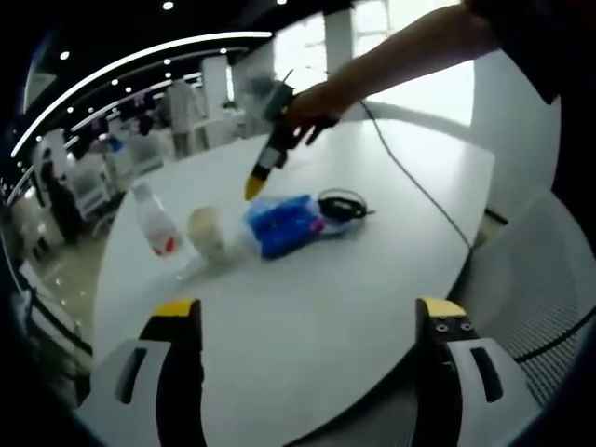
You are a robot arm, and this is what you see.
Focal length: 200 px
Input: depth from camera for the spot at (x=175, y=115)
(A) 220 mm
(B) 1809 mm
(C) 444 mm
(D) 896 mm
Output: (B)
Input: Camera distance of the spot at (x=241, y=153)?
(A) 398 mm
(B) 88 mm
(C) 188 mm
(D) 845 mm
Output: (D)
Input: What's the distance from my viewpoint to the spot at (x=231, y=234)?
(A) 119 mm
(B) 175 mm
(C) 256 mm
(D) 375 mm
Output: (D)
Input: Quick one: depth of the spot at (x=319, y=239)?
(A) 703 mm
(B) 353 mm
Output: (B)
